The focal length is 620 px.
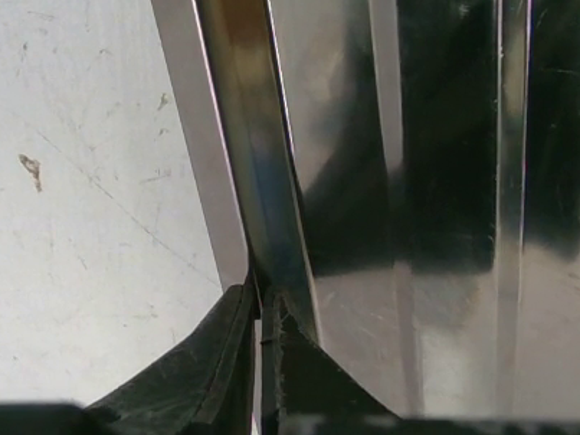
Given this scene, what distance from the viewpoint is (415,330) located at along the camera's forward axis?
0.149m

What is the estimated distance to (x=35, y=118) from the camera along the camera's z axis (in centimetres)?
16.3

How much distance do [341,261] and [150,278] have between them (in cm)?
6.2

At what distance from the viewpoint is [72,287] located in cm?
19.5

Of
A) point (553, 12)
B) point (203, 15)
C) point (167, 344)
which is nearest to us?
point (553, 12)

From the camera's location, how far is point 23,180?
0.178m

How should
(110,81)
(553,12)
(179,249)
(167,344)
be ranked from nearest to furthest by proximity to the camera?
(553,12) < (110,81) < (179,249) < (167,344)

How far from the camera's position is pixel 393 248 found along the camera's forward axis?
5.43 inches

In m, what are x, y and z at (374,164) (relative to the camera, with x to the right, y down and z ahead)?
(0.017, -0.011, 0.129)

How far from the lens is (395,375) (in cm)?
16.0

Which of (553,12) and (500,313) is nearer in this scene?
(553,12)

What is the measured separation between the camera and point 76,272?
190 millimetres

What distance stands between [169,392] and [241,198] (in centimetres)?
6.8

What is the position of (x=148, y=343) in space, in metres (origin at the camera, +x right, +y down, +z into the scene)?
(-0.044, 0.039, 0.194)

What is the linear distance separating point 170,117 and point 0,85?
0.052 metres

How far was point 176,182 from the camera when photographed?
0.510ft

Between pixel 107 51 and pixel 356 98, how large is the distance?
0.060m

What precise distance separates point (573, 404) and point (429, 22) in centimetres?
9.7

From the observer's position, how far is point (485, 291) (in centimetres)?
13.6

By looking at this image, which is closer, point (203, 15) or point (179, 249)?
point (203, 15)

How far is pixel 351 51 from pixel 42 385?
7.21 inches

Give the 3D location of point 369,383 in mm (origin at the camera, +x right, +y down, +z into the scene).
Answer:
(21, 44, 165)

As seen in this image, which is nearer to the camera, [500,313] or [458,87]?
[458,87]
